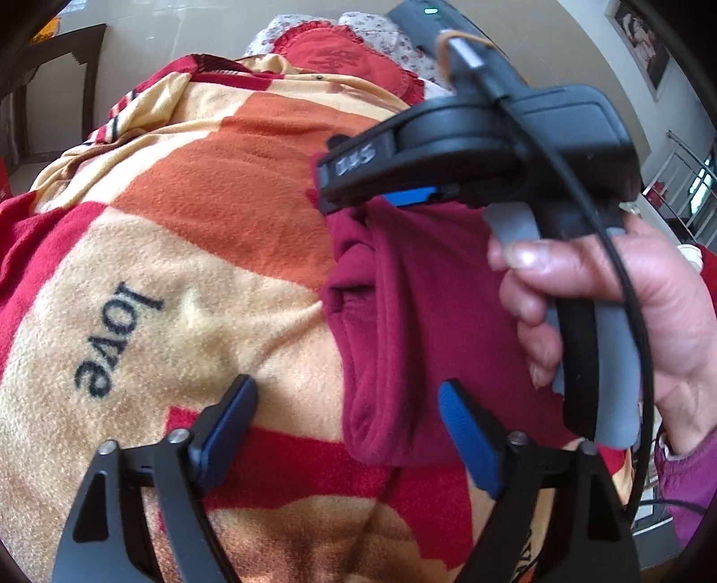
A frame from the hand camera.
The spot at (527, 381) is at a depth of 0.12 m.
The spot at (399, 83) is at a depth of 0.54 m.
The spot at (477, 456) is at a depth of 0.07 m.
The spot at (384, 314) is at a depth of 0.12 m.
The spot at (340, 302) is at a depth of 0.14 m.
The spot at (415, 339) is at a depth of 0.12 m.
